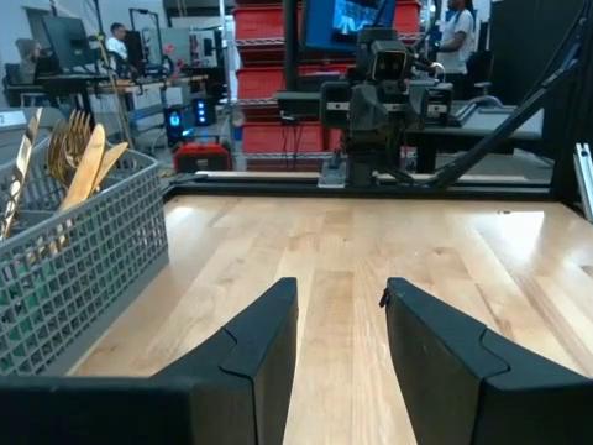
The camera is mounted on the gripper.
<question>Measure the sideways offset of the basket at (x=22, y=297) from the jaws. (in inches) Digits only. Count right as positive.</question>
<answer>-8.5</answer>
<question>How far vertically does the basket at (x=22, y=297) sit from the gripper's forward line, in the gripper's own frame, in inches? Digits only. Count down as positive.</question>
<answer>3.5</answer>
